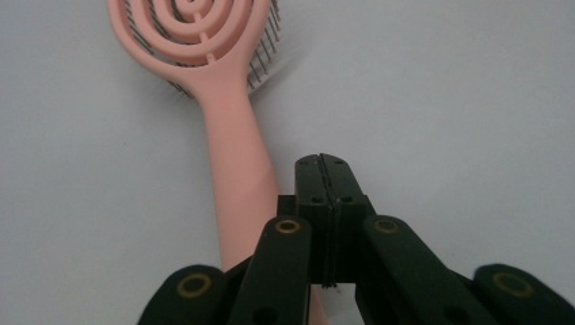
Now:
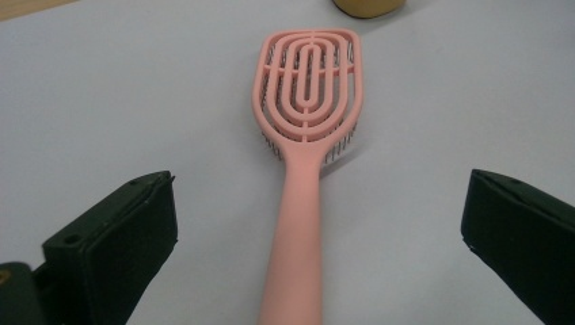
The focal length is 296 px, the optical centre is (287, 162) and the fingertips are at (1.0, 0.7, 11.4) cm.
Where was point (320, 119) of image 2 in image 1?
[221, 20]
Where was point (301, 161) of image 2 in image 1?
[216, 88]
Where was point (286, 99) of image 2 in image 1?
[164, 11]
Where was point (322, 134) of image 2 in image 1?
[231, 40]
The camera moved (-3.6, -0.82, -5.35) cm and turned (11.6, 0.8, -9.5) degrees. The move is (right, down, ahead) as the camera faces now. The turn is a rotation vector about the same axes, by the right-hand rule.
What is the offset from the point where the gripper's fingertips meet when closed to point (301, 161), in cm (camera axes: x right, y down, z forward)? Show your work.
In image 1: (216, 88)
Lens distortion: small
Without the rotation = (216, 88) rotated by (-11.6, -0.8, 9.5) degrees = (222, 138)
Shift in x = 222 - 301 = -79 px
Pixels from centre = 222 - 287 = -65 px
Depth = (focal length · move right - pixels from centre · move ahead) / shift = (296 · (-3.6) - (-65) · (-5.35)) / (-79) = (-1065.6 - 347.75) / (-79) = -1413.35 / (-79) = 17.9 cm
Right of the camera = (x - centre x) · depth / focal length = (301 - 287) · 17.9 / 296 = 0.8 cm
Down from the camera = (y - centre y) · depth / focal length = (161 - 162) · 17.9 / 296 = -0.1 cm
Offset = (right, down, depth) - fingertips = (0.8, -0.1, 17.9) - (1.0, 0.7, 11.4) = (-0.2, -0.8, 6.5) cm
Between the fingers? no
